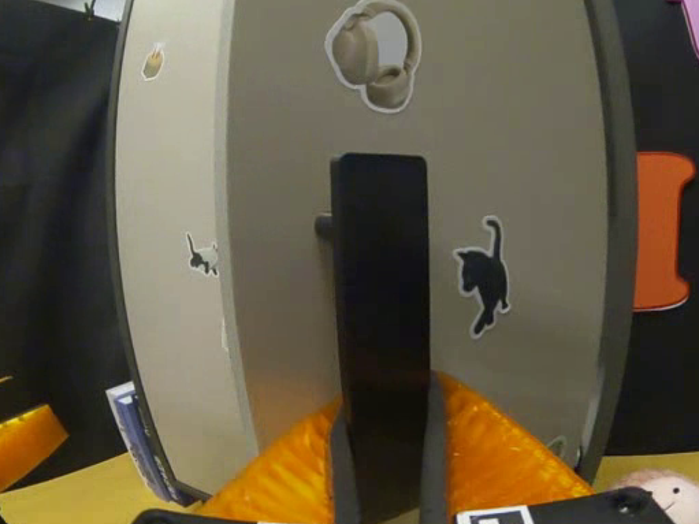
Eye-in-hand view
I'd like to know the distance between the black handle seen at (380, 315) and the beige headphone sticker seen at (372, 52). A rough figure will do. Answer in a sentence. The direct distance between the black handle seen at (380, 315) and the beige headphone sticker seen at (372, 52) works out to 11 centimetres.
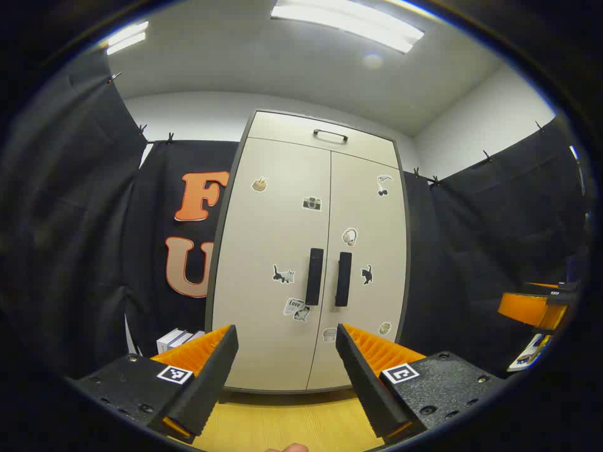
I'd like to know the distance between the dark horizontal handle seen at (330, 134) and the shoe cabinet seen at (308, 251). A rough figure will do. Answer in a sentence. The direct distance between the dark horizontal handle seen at (330, 134) and the shoe cabinet seen at (308, 251) works out to 45 centimetres.
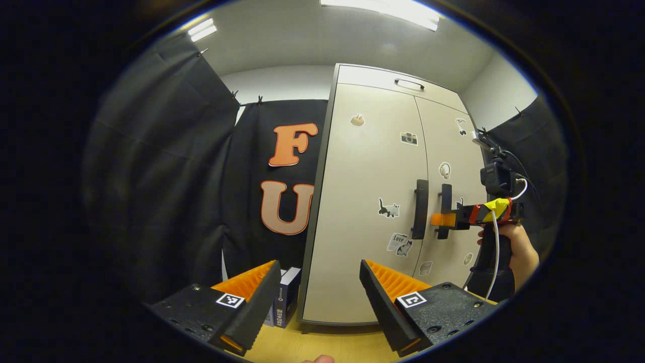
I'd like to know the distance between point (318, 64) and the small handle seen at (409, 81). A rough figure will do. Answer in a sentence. The direct distance between point (318, 64) and the small handle seen at (409, 81) works out to 201 centimetres.
